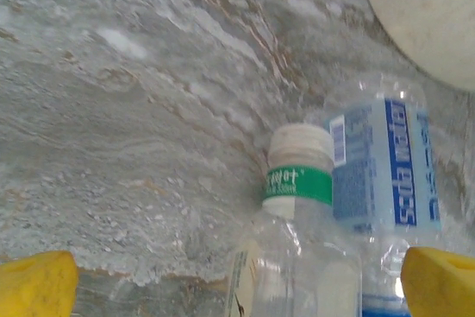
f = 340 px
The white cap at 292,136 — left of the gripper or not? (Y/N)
N
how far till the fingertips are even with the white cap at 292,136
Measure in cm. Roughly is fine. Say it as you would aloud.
twelve centimetres
